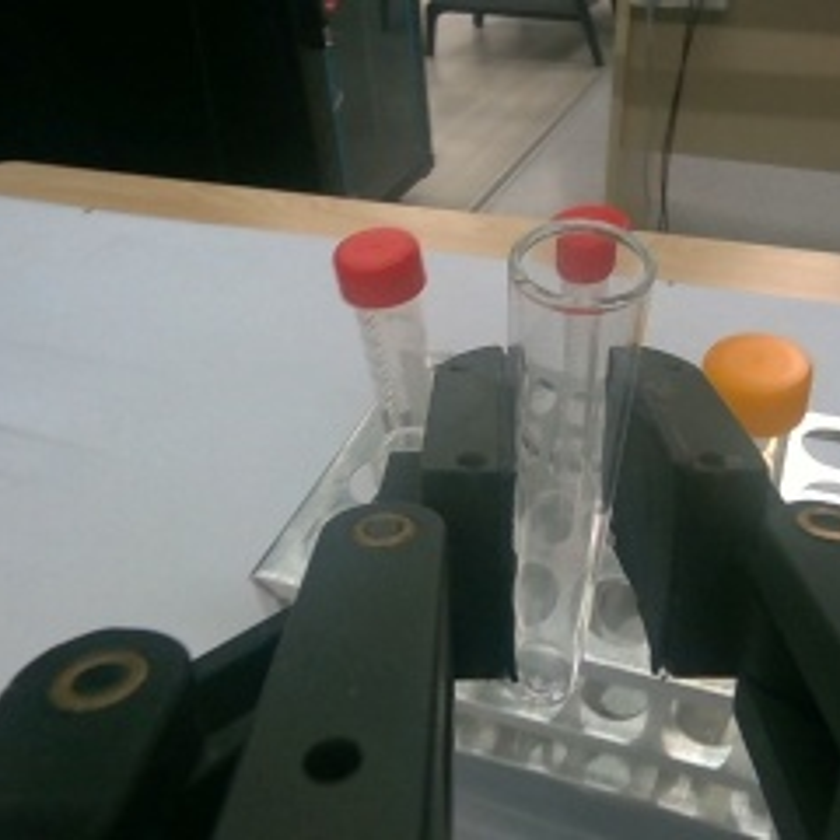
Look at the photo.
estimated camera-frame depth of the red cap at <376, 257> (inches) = 6.9
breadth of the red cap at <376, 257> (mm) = 20
